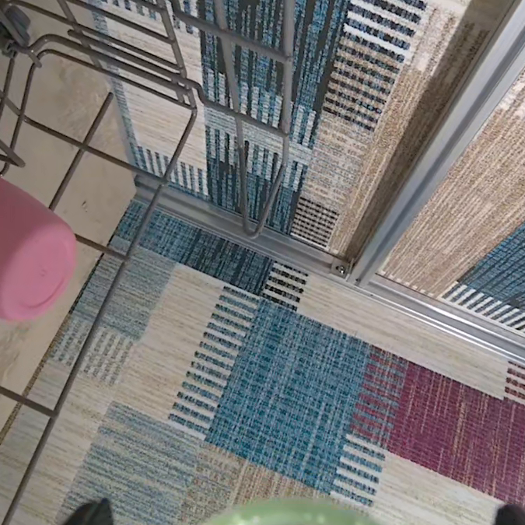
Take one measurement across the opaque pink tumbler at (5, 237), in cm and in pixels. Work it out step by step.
Real size ≈ 7.3 cm
Opposite edges: (0, 318), (9, 182)
Size in the image = √((9 − 0)² + (318 − 182)²) = 136 px
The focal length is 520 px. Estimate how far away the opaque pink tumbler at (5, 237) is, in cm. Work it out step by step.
Depth = focal length × real size ÷ size in the image = 520 × 7.3 ÷ 136 = 27.9 cm
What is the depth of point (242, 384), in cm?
78.1
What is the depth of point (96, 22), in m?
0.58
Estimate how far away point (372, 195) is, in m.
0.68
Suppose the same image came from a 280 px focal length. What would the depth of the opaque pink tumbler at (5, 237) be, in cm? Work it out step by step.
Depth = focal length × real size ÷ size in the image = 280 × 7.3 ÷ 136 = 15.0 cm
